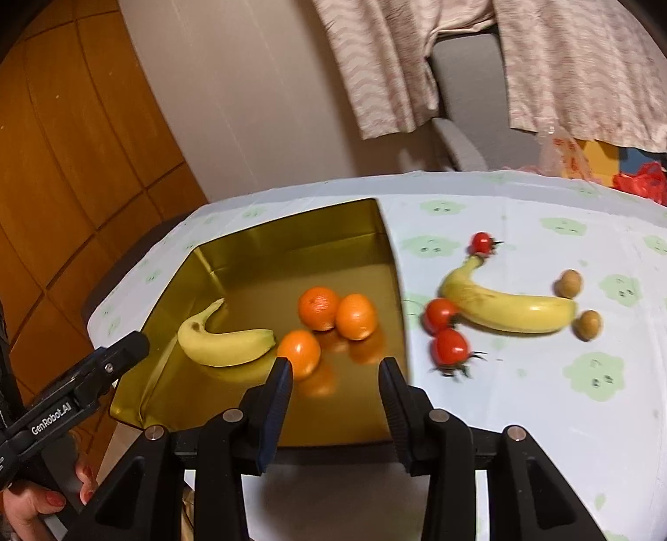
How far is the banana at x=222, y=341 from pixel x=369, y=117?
Around 99.7 centimetres
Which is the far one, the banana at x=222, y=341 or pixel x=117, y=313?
Pixel x=117, y=313
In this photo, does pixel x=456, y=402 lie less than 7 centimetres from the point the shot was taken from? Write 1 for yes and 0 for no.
0
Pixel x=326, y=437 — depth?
Around 16.4 centimetres
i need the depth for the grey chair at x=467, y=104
Around 72.3 centimetres
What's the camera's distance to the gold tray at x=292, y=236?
Around 35.9 centimetres
